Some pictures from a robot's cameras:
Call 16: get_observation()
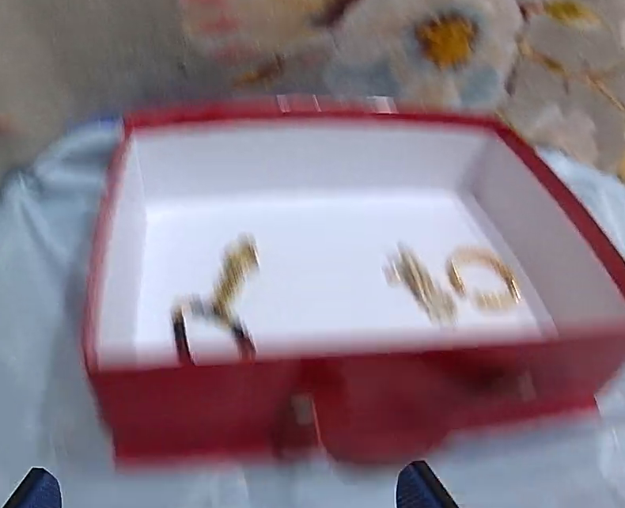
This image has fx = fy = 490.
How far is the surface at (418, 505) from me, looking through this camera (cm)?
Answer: 9.9cm
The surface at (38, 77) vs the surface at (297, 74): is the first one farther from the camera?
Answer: no
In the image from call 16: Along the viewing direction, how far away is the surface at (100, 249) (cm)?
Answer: 23.6cm
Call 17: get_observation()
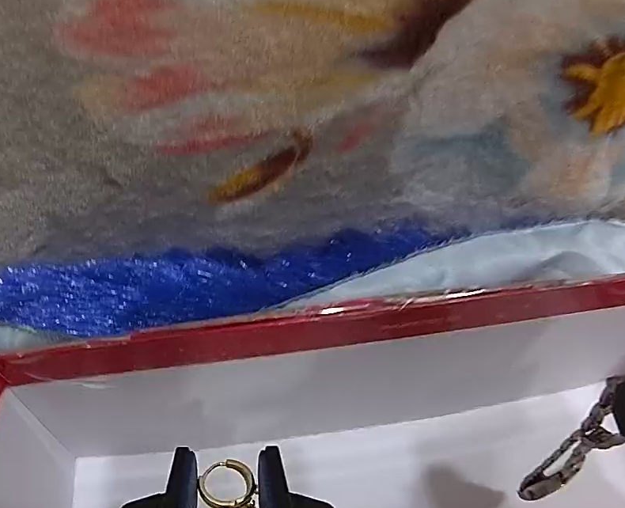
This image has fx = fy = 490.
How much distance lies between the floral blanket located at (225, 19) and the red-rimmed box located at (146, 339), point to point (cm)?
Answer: 12.2cm
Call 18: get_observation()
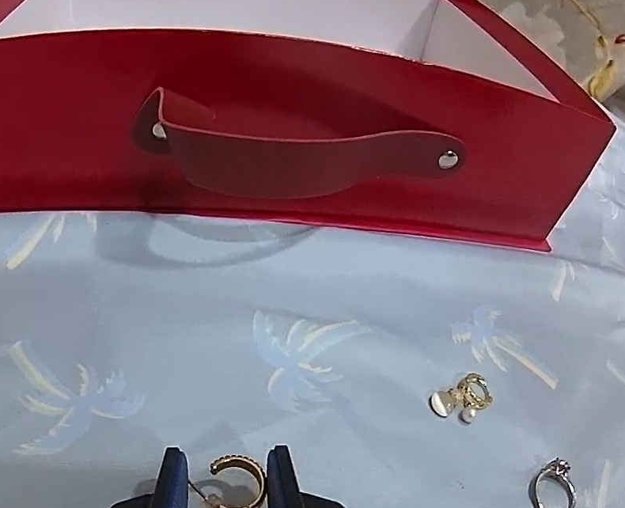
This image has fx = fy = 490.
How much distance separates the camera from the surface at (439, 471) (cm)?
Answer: 14.7cm
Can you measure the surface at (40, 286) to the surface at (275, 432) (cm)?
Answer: 10.8cm
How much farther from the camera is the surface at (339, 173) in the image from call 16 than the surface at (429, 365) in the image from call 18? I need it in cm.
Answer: 24.7cm
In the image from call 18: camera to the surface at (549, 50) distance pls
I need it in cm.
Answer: 54.8cm
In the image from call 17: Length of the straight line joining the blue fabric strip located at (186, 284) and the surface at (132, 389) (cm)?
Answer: 8.9cm
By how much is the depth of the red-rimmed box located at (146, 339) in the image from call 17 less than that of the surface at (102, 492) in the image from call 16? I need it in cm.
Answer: 5.8cm
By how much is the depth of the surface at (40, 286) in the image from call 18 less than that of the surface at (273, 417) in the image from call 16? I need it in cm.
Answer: 5.3cm
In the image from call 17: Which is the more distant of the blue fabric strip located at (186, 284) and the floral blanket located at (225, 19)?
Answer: the blue fabric strip
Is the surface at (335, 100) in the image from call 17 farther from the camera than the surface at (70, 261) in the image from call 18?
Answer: yes
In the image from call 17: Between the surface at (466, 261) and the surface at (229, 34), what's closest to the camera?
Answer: the surface at (229, 34)
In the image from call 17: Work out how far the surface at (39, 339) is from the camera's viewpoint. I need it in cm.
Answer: 18.8cm
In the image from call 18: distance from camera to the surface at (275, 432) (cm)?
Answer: 14.5cm
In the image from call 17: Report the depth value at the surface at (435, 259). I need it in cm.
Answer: 22.3cm
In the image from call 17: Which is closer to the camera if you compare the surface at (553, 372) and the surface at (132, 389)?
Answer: the surface at (132, 389)
